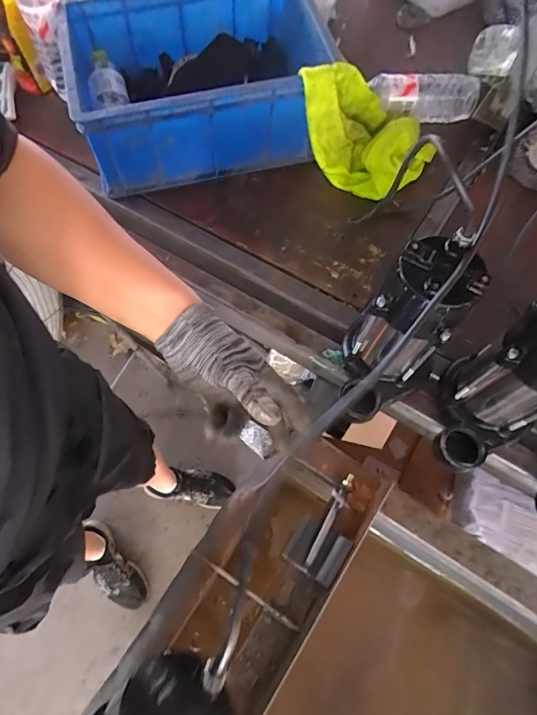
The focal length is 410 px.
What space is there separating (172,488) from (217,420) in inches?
4.73

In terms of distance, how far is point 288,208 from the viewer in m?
0.728

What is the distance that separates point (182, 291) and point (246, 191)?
40.5 centimetres

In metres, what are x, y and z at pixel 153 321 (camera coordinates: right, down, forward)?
(-0.113, -0.034, 0.393)

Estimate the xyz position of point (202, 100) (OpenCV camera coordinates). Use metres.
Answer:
(-0.099, -0.365, 0.624)

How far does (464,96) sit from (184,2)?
489 mm

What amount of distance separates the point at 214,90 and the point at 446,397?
0.530m

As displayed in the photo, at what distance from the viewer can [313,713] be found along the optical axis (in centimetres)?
65.3

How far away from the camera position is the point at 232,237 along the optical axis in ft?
2.257

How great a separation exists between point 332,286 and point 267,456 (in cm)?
28.9

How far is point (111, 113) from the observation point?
0.605m

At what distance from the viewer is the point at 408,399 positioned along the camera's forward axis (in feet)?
1.895

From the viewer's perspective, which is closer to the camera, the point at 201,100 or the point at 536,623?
the point at 536,623

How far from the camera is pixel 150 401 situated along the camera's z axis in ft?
1.746

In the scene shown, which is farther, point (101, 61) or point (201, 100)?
point (101, 61)

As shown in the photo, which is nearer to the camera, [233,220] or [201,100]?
[201,100]

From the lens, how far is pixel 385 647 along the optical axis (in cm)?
70.7

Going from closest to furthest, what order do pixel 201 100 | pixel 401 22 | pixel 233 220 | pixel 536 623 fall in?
pixel 536 623 < pixel 201 100 < pixel 233 220 < pixel 401 22

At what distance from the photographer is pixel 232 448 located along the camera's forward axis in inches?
21.17

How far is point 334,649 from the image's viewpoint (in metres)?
0.712

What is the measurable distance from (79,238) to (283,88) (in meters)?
0.431

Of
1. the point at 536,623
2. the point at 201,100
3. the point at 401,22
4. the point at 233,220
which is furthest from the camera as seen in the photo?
the point at 401,22

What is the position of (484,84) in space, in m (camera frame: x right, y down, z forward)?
(0.353, -0.449, 0.773)
